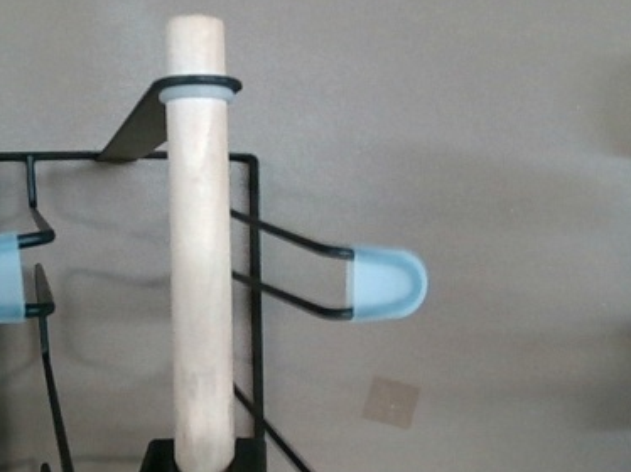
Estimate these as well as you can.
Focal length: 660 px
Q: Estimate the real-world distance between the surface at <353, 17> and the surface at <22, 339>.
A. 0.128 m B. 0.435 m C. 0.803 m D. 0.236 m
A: D. 0.236 m
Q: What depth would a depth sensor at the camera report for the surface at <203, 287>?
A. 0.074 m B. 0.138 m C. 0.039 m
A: B. 0.138 m
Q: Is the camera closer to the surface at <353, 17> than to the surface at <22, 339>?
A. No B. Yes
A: A. No
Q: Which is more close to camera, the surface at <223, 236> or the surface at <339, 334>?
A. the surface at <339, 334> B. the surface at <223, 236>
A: B. the surface at <223, 236>
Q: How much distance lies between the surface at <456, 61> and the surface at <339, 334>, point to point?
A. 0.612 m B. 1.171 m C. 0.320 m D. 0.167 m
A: D. 0.167 m
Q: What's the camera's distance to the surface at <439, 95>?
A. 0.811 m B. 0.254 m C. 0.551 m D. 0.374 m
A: D. 0.374 m
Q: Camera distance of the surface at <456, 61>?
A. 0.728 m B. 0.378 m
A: B. 0.378 m
